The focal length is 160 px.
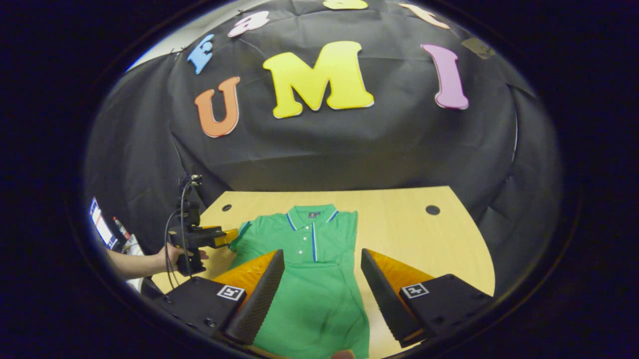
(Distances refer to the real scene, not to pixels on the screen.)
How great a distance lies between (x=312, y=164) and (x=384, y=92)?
0.39 m

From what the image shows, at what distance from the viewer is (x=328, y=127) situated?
0.51m

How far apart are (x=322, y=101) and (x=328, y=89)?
53 millimetres

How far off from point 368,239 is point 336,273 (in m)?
0.15

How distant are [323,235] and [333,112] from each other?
44.2 cm

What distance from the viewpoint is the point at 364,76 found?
1.262 ft

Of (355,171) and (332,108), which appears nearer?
(332,108)

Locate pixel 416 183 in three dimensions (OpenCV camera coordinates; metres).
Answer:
(0.395, -0.001, 0.569)

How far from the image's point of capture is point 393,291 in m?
0.07

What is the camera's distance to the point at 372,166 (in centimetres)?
56.4

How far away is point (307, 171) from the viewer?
2.067 feet

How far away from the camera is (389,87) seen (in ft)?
1.27

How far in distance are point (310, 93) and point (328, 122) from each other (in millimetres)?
130

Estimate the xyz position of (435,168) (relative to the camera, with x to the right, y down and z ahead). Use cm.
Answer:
(45.3, -6.6, 51.0)

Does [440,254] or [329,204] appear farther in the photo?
[329,204]

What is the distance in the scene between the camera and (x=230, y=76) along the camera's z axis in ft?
1.44

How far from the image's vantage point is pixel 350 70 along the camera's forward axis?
1.256 ft

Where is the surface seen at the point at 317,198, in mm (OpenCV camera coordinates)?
(-11, 67, 642)

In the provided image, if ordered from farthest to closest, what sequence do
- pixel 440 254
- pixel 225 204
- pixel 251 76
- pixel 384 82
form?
pixel 225 204 > pixel 251 76 > pixel 384 82 > pixel 440 254

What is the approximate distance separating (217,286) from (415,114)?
60.7 centimetres

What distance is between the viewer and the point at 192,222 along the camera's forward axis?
9.81 inches

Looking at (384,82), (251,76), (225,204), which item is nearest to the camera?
(384,82)
